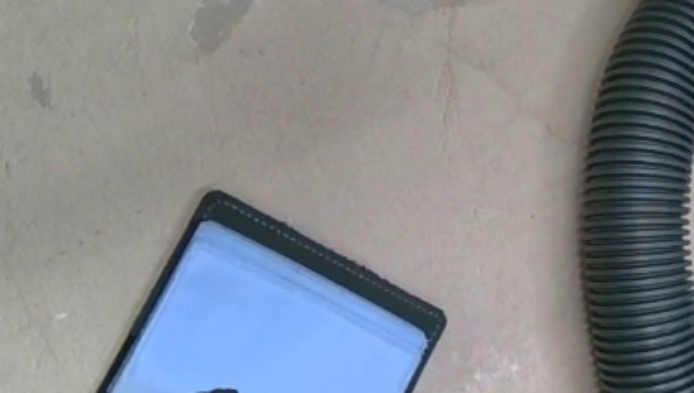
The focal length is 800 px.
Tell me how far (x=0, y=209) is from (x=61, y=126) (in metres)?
0.03

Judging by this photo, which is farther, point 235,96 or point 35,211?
point 235,96

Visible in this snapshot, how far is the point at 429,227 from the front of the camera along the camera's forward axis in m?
0.33

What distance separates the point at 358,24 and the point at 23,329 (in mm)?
162

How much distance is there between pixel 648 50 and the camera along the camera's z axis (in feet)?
1.07

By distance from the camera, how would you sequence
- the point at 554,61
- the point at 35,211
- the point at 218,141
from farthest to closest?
1. the point at 554,61
2. the point at 218,141
3. the point at 35,211

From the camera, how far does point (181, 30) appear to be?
11.80 inches

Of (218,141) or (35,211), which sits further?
(218,141)

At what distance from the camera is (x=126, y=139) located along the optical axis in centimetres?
29.1

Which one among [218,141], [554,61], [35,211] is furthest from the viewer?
[554,61]

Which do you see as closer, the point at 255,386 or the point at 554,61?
the point at 255,386

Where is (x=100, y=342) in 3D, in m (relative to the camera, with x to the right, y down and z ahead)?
(-0.082, 0.050, 0.283)

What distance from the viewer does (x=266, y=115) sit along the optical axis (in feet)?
1.01

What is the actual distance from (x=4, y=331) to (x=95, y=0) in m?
0.11

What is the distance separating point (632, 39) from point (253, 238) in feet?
0.59

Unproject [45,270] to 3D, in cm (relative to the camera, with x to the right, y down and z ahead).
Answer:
(-9.7, 2.5, 28.0)

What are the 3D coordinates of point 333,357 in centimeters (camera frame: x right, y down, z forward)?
(-0.5, 6.0, 29.9)

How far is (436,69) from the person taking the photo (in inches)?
13.03

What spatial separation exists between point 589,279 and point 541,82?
89 mm

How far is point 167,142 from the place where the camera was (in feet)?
0.97

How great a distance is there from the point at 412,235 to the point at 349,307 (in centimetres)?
4.2

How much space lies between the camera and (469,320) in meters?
0.33

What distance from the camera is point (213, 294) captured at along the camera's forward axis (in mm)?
287
